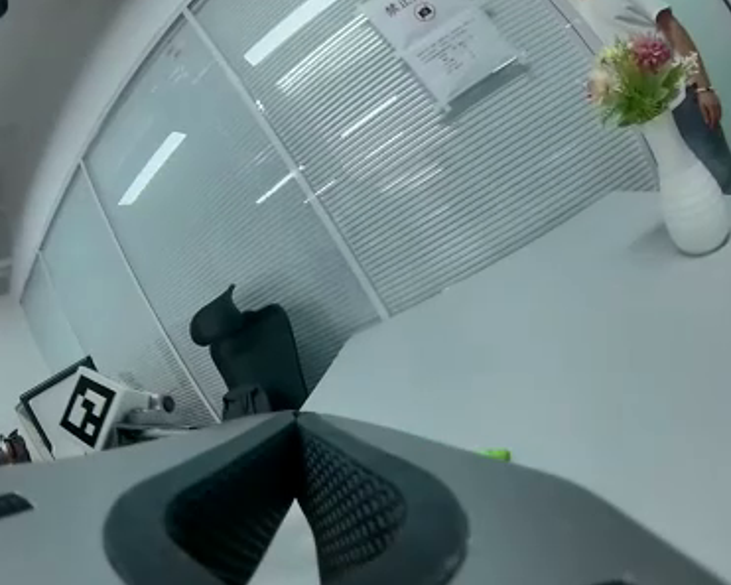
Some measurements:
The distance from the camera to the spot at <290, 186> is 1069 millimetres.
Along the camera's viewing axis, the spot at <91, 448> is 173 millimetres out.
The distance between the camera and the spot at <95, 361> comes out to 1714 millimetres.
The segment joining the spot at <290, 186> and the spot at <91, 448> has a length of 1053 millimetres.
The camera is separated from the spot at <101, 24> by 966 millimetres.
From where the picture was taken, the spot at <365, 266> is about 1103 millimetres away.
